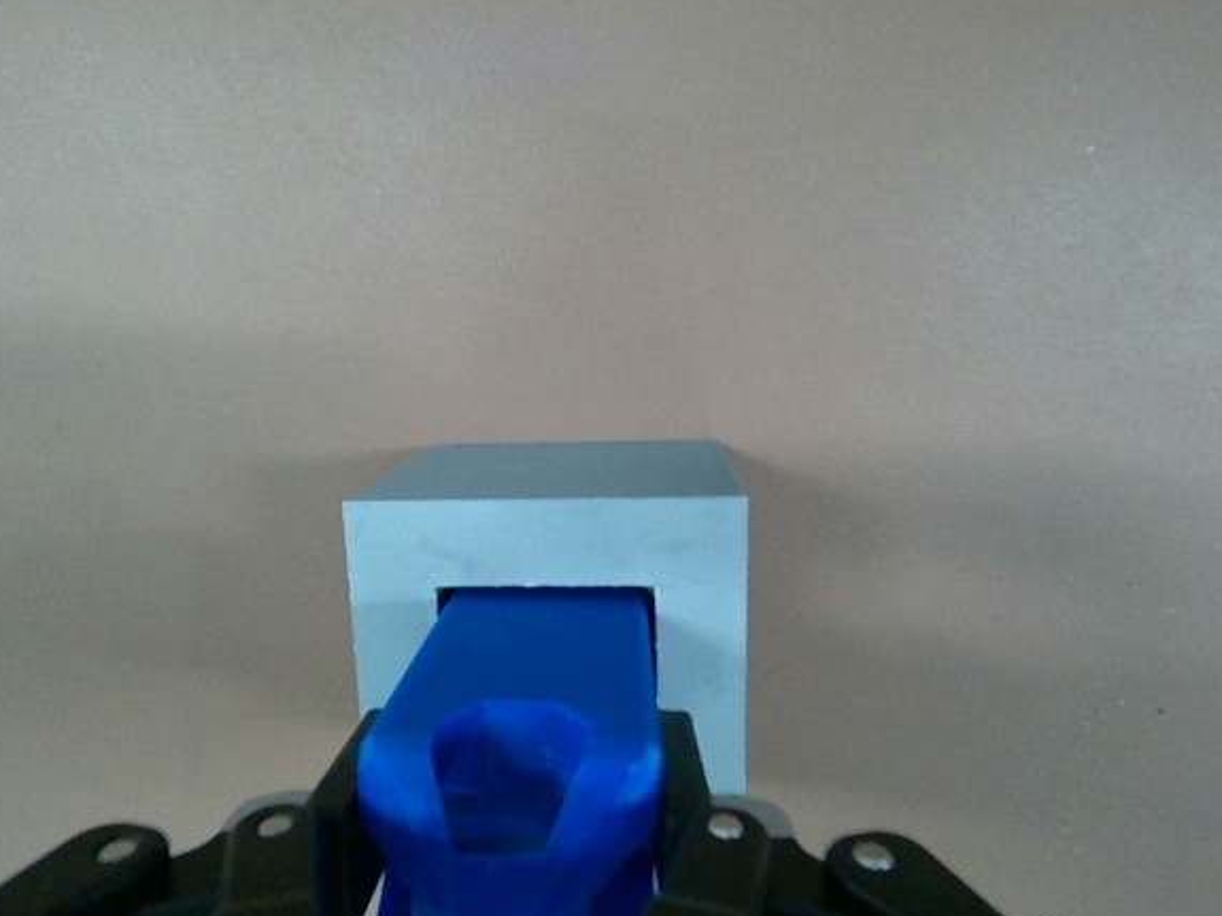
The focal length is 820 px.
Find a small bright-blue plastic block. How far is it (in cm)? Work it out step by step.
Position in the image: (511, 751)
Edge pixels: (358, 775), (659, 775)
Size in the image = 659 - 358 = 301 px
Actual size ≈ 4.5 cm
Distance from the camera = focal length · actual size / size in the image = 820 · 4.5 / 301 = 12.3 cm
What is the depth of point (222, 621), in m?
0.275
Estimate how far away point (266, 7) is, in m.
0.240
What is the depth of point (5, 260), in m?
0.258
